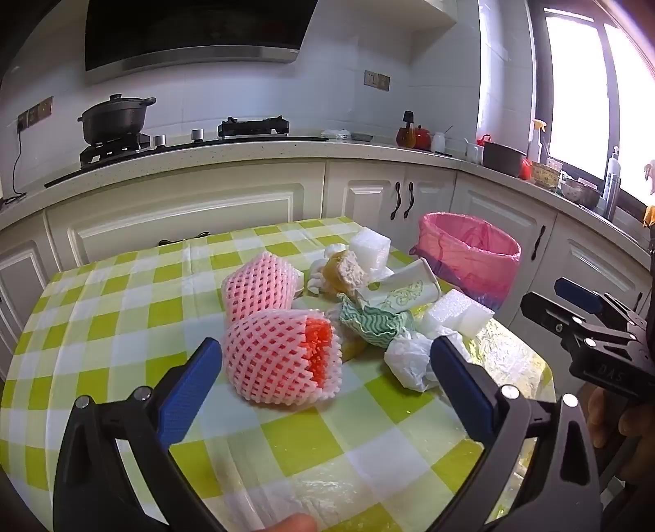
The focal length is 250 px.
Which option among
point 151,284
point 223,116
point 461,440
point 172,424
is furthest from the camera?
point 223,116

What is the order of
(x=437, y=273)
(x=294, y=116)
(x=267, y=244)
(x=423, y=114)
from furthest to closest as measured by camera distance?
(x=423, y=114) > (x=294, y=116) > (x=267, y=244) > (x=437, y=273)

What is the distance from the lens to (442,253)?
0.437 m

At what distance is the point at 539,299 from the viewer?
12.8 centimetres

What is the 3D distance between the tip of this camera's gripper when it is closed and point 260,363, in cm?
8.2

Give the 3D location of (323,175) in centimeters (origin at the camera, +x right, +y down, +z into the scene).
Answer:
(-0.8, -24.3, 62.5)

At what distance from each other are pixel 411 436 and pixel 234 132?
798 millimetres

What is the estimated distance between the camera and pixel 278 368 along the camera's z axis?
0.182m

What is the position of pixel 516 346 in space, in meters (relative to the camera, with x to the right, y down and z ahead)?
(0.287, 0.115, 0.288)

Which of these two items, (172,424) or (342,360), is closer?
(172,424)

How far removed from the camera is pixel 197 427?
7.08 inches

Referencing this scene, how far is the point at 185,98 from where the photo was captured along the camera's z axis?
0.741m

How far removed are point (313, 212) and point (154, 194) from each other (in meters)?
0.409

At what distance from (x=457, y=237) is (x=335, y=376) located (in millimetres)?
539

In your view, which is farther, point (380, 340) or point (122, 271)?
point (122, 271)

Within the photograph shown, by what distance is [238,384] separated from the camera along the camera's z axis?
0.640ft

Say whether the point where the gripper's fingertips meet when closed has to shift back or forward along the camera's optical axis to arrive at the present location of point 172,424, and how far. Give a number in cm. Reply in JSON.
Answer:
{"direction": "back", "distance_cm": 6.8}

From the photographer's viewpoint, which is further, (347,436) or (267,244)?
(267,244)

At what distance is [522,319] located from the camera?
727 mm

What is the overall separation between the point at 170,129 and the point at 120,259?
693 millimetres

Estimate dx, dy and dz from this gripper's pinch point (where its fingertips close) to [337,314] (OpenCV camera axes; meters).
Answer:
(0.014, 0.018, 0.161)

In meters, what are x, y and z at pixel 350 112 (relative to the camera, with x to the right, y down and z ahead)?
(0.123, -0.810, 1.124)

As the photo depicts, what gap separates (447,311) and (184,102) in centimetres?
113.9

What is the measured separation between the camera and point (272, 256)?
0.905 feet

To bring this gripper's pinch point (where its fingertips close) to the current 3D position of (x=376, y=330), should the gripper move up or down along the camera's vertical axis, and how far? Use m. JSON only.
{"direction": "down", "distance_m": 0.025}

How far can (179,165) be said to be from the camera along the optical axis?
419 millimetres

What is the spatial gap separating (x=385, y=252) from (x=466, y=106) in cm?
108.2
